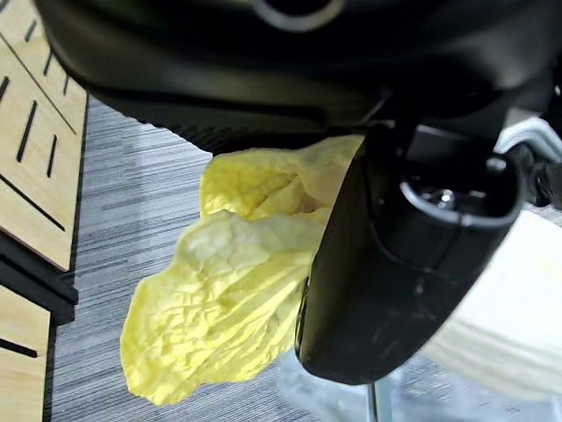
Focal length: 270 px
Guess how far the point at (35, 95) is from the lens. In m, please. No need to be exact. 0.79
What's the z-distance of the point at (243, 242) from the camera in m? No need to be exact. 0.09
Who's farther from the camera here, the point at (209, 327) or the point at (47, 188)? point at (47, 188)
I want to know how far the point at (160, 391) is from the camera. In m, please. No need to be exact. 0.10
